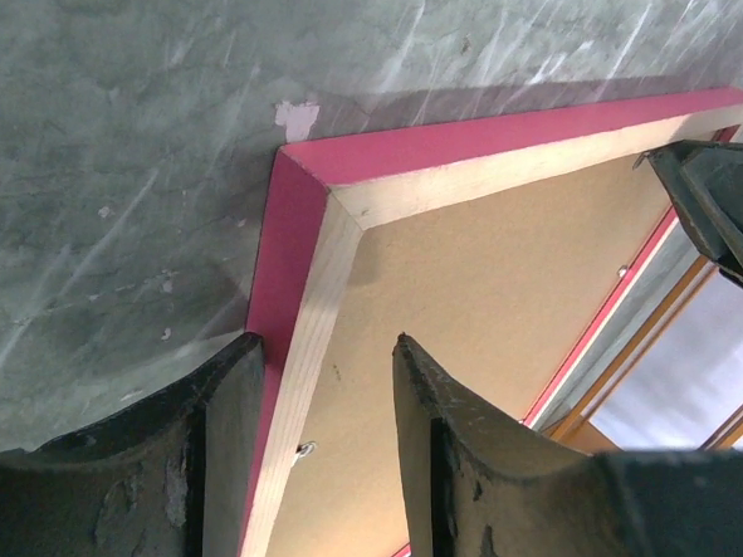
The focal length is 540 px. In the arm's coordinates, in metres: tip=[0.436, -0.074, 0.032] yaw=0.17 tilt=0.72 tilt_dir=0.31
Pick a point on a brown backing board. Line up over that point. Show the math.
Brown backing board: pixel (485, 275)
Going straight down, the gripper lands at: (322, 337)
Gap right in the image: about 0.090 m
Gap up in the image: about -0.041 m (as if seen from straight overhead; perspective puts the point's pixel above the landing spot)
Image right, in the arm's axes = (cos(yaw), sin(yaw)) = (cos(0.17), sin(0.17)) = (0.986, 0.169)
Image up, in the arm's axes = (-sin(yaw), cos(yaw)) = (-0.169, 0.986)
Move = gap right * image right + gap up * image up = 0.090 * (0.986, 0.169) + (-0.041) * (-0.169, 0.986) = (0.096, -0.025) m
New position = tip + move = (0.436, -0.074) + (0.096, -0.025) = (0.532, -0.099) m
Distance to move = sqrt(0.096^2 + (-0.025)^2) = 0.099 m
Lined up before moving (within 0.02 m)? 0.099 >= 0.02, so no
